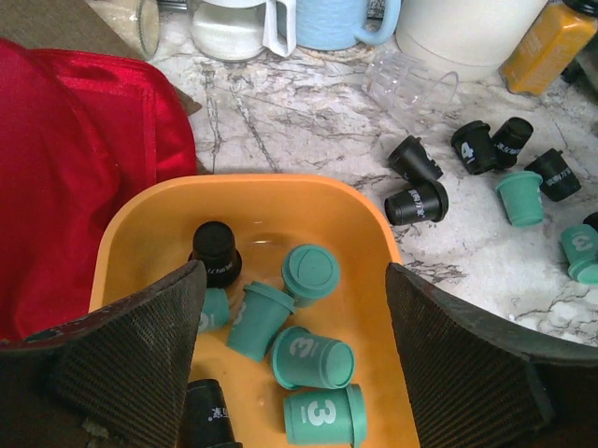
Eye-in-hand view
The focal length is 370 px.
- Does the surface at x=512, y=49 lie farther from the camera than the surface at x=236, y=396?
- yes
- Guess how far the surface at x=85, y=69 is from the lens. Measure in inches.
- about 10.9in
- What is the depth value of the orange storage basket at x=280, y=190? Measure in inches.
- about 9.3in
- Looking at this photo, what's the depth of the surface at x=105, y=212? Measure in inches.
- about 9.7in
- Not the pixel distance, the real one: how far is the surface at x=512, y=49 from the orange storage basket at x=280, y=190? Measure in inches.
- about 13.5in
